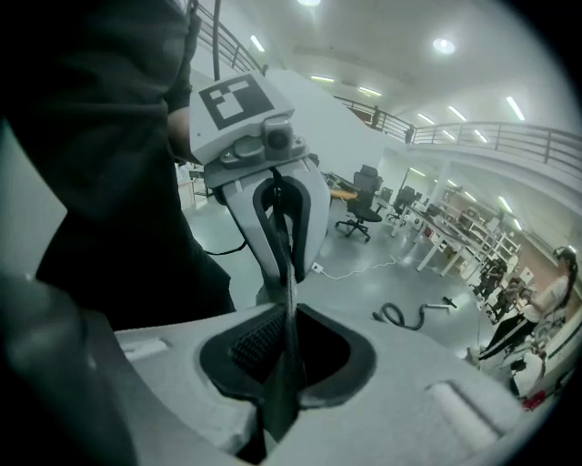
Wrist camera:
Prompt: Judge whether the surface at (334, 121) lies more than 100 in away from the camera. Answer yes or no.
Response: yes

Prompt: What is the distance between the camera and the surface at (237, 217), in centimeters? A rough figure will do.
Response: 11 cm

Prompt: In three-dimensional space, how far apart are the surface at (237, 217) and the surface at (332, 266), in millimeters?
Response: 1535 mm

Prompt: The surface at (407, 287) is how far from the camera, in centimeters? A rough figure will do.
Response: 136 cm

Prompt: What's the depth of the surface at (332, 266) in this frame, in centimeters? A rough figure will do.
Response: 151 cm

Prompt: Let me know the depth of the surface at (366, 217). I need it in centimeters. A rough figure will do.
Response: 193 cm

